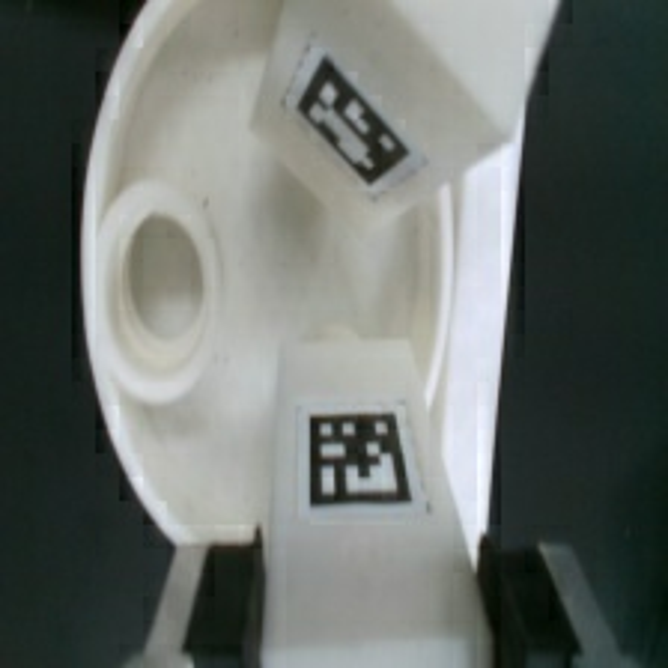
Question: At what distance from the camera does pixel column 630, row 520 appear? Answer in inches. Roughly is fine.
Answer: Depth: 9 in.

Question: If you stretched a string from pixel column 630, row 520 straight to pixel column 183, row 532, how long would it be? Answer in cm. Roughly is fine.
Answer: Close to 21 cm.

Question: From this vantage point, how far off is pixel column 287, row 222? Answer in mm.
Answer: That's 156 mm.

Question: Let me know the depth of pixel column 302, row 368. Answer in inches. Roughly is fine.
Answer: Close to 5 in.

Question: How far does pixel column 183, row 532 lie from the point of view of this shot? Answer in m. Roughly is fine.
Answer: Estimated at 0.13 m.

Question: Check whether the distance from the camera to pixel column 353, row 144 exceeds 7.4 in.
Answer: no

